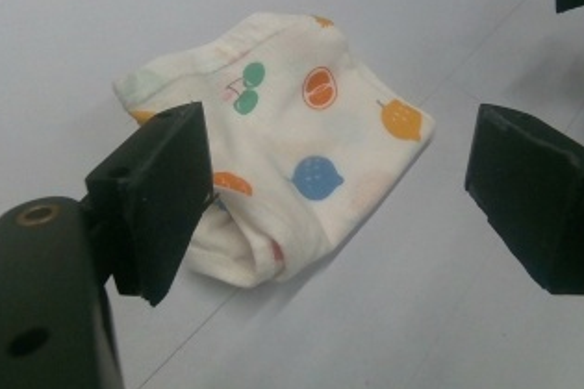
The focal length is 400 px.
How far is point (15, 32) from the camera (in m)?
0.257
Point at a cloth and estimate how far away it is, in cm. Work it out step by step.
Position in the image: (317, 138)
Endpoints: (235, 27), (334, 247)
Size in the image = √((334 - 235)² + (247 - 27)²) = 241 px
True size ≈ 14.3 cm
Distance from the camera = focal length × true size / size in the image = 400 × 14.3 / 241 = 23.7 cm
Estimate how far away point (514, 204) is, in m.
0.094
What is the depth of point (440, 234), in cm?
23.8
